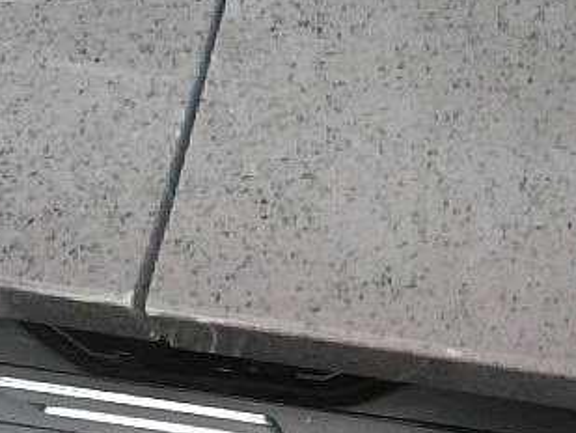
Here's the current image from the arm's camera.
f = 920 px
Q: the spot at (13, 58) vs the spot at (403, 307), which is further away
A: The spot at (13, 58)
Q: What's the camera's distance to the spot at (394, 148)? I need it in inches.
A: ~11.8 inches
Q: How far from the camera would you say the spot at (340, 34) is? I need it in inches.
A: ~12.6 inches
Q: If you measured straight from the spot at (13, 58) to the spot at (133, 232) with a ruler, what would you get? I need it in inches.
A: ~3.1 inches
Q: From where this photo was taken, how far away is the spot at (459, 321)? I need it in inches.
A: ~10.8 inches
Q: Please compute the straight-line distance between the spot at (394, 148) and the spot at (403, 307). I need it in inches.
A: ~2.2 inches
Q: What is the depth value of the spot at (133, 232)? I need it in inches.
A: ~11.7 inches
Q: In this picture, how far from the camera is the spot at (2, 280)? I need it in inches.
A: ~11.6 inches
